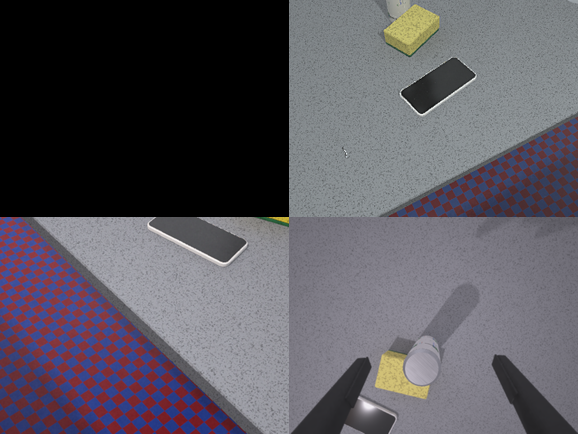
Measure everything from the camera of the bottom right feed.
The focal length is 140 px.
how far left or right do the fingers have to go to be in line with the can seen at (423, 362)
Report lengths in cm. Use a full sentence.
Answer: The left-right offset of the can seen at (423, 362) with respect to the end effector is 1.1 centimetres to the left.
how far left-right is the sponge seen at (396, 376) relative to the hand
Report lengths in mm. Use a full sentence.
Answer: Measured left/right from the fingertips, the sponge seen at (396, 376) sits 73 millimetres to the left.
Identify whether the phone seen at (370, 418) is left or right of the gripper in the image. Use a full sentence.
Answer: With respect to the fingers, the phone seen at (370, 418) is located on the left.
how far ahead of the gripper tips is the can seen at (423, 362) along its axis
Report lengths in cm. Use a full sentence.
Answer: To be level with the can seen at (423, 362), the gripper must still advance 5.4 centimetres.
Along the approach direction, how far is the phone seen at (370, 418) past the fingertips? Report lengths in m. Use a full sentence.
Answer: Along where the gripper points, the separation between its tips and the phone seen at (370, 418) is 0.080 metres.
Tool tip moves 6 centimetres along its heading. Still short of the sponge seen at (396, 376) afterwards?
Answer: yes
